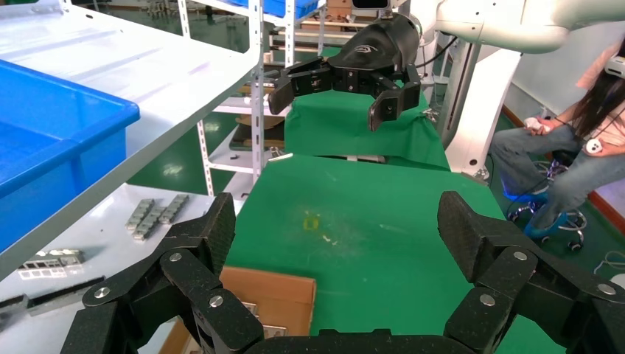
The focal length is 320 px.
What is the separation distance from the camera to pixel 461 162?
203.5 centimetres

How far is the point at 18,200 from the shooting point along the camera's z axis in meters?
0.24

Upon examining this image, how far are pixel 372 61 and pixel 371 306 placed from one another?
398 mm

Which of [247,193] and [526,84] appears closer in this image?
[247,193]

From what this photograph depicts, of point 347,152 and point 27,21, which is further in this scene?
point 347,152

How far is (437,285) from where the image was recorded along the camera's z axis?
1.950ft

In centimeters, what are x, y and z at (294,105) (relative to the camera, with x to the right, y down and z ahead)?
(-8.5, -33.7, 144.0)

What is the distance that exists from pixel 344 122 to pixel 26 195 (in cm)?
131.8

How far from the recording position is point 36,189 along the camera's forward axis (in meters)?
0.25

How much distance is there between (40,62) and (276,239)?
0.53 metres

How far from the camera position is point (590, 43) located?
2665 millimetres

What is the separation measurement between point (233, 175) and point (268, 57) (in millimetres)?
990

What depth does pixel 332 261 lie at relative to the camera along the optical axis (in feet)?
2.05

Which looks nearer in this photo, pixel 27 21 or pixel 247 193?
pixel 27 21

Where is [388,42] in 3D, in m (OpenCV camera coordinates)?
(0.090, -0.166, 0.384)

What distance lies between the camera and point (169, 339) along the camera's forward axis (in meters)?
0.44

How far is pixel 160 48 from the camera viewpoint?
744mm
